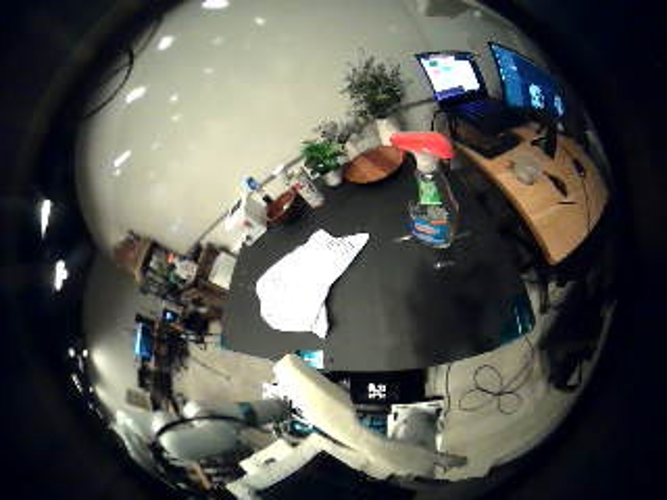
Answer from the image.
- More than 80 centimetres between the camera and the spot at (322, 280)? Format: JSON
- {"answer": false}
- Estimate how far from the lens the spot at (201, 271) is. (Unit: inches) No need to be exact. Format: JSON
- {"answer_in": 46}
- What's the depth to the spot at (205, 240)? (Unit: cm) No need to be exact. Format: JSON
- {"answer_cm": 135}
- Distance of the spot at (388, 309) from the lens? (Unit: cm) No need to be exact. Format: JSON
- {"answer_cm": 34}
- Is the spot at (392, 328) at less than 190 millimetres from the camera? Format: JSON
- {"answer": false}
